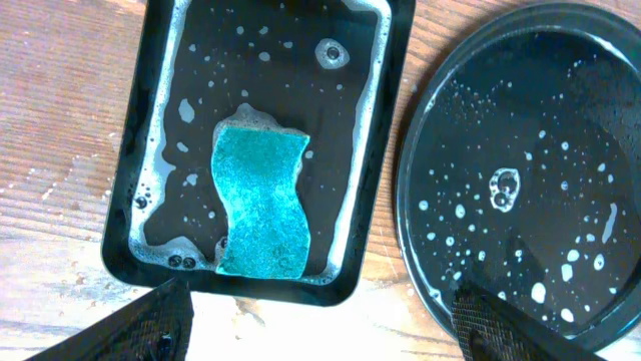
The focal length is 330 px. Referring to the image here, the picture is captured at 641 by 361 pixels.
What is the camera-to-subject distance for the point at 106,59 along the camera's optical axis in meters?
0.24

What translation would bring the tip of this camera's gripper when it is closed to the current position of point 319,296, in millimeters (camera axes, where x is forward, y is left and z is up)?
(172, 1, -61)

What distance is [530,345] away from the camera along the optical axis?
0.203ft

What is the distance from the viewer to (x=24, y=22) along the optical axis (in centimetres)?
23.1

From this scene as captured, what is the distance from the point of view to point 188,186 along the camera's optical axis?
0.26m

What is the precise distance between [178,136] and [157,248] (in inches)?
3.49

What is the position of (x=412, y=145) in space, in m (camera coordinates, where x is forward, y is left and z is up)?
(0.291, -0.080, 0.032)

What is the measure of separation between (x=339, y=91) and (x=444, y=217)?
0.500 ft

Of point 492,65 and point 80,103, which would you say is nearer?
point 80,103

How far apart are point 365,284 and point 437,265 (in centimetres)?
7.2

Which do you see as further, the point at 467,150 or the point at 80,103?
the point at 467,150

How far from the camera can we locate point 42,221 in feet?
0.79

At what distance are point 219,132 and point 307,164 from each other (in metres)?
0.08

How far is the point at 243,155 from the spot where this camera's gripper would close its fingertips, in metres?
0.17

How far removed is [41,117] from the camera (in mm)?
237

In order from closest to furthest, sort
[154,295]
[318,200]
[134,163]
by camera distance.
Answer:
[154,295] → [134,163] → [318,200]

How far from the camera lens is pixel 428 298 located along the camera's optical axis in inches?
11.94

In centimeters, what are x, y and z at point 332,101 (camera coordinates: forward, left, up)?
(27.9, -0.8, 6.8)

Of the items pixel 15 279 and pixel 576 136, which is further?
pixel 576 136

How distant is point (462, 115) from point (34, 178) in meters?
0.36

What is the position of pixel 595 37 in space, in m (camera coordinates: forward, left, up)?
(0.326, -0.276, 0.146)

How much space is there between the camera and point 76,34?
239 millimetres

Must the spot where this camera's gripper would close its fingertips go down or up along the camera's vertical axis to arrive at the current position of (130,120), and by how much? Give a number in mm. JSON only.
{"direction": "up", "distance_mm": 75}

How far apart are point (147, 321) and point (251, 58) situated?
0.23 metres

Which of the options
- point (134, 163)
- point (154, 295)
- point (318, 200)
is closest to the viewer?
point (154, 295)

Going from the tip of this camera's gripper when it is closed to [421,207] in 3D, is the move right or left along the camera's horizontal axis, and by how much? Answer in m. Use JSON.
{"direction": "right", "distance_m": 0.092}

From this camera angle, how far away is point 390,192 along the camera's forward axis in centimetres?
30.2
